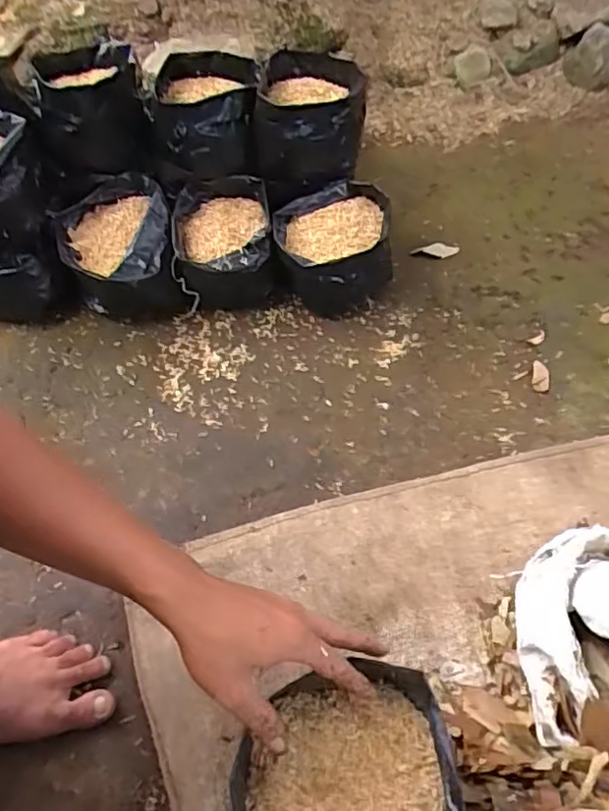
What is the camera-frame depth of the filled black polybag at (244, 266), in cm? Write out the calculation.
Edge pixels: (225, 177), (225, 310)
Real span parallel to the image plane ~ 19.2 cm
Span in the image = 310 - 177 = 133 px
Focal length ~ 610 px
Depth = focal length * real span / span in the image = 610 * 19.2 / 133 = 88.1 cm
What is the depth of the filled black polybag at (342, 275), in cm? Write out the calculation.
Edge pixels: (335, 182), (335, 317)
Real span parallel to the image plane ~ 19.6 cm
Span in the image = 317 - 182 = 135 px
Depth = focal length * real span / span in the image = 610 * 19.6 / 135 = 88.6 cm
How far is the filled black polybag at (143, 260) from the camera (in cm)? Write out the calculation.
Edge pixels: (106, 179), (138, 319)
Real span parallel to the image plane ~ 20.1 cm
Span in the image = sqrt((138 - 106)**2 + (319 - 179)**2) = 144 px
Depth = focal length * real span / span in the image = 610 * 20.1 / 144 = 85.1 cm
